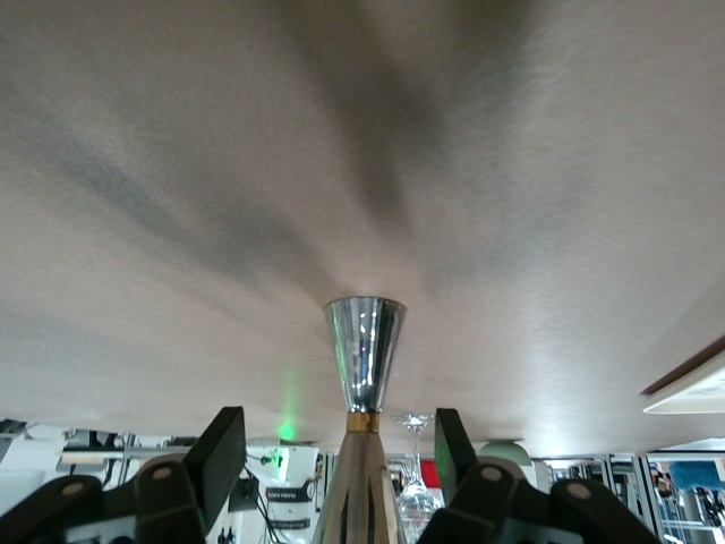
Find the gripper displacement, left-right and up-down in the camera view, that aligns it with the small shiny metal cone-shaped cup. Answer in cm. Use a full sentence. Before approaching the small shiny metal cone-shaped cup, the arm must first move 0.7 centimeters to the right and 3.0 centimeters down.
